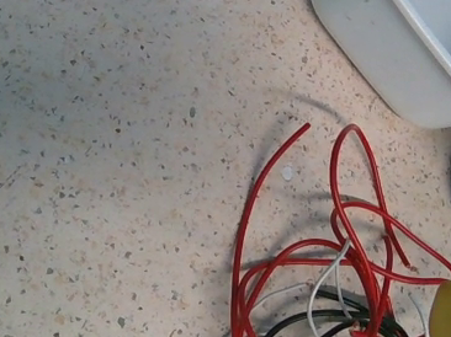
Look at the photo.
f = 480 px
Suppose the white bin located at <401, 6> moved straight down the image without any sideways drift. Would it end up in the left half of the frame? No.
Which side edge of the image, right or left, would the white bin located at <401, 6> reach if pushed sideways along the longest route out? Left.
